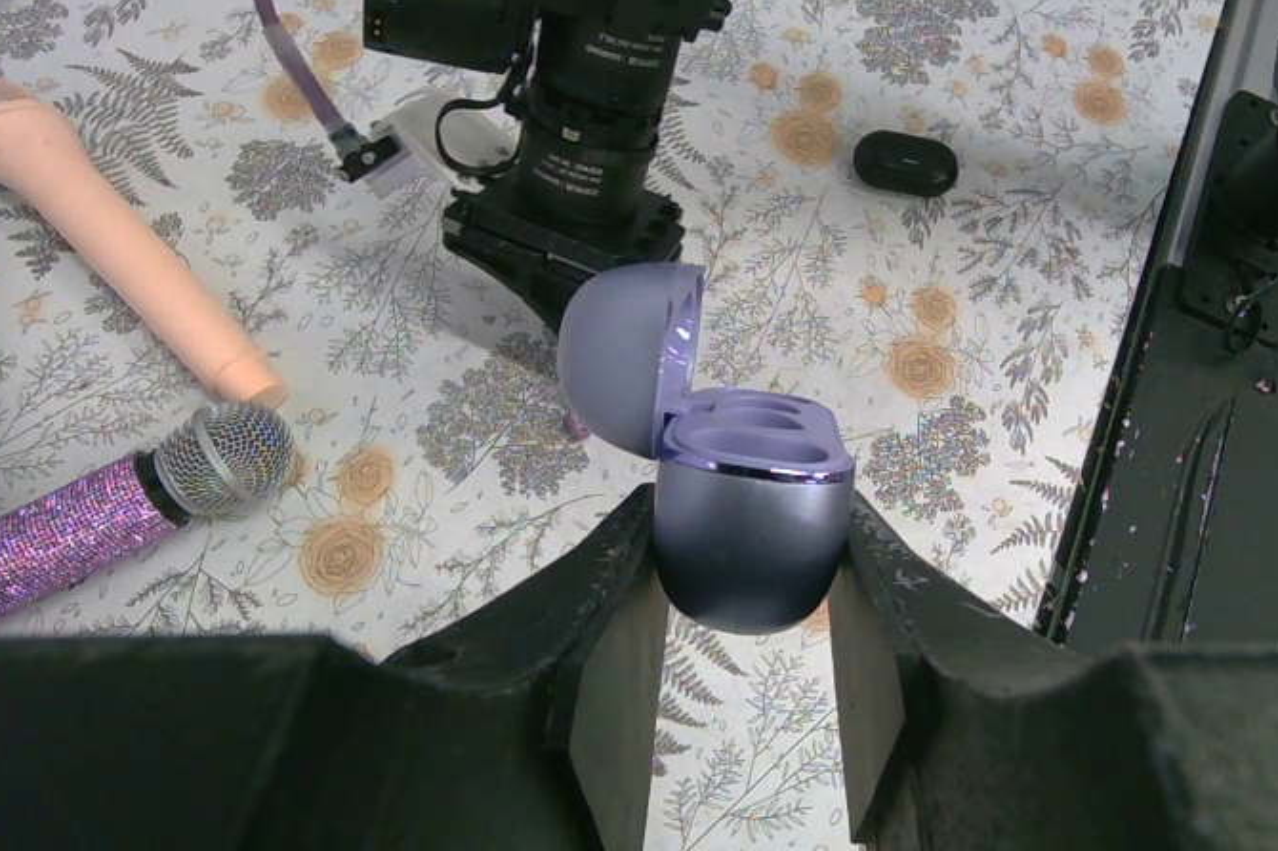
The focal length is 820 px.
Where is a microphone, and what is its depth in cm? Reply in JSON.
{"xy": [218, 464], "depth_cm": 36.6}
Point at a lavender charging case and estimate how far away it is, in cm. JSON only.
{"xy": [758, 468], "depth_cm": 10.3}
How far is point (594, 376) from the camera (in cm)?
10.8
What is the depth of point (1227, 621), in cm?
44.6
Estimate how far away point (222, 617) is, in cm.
38.6
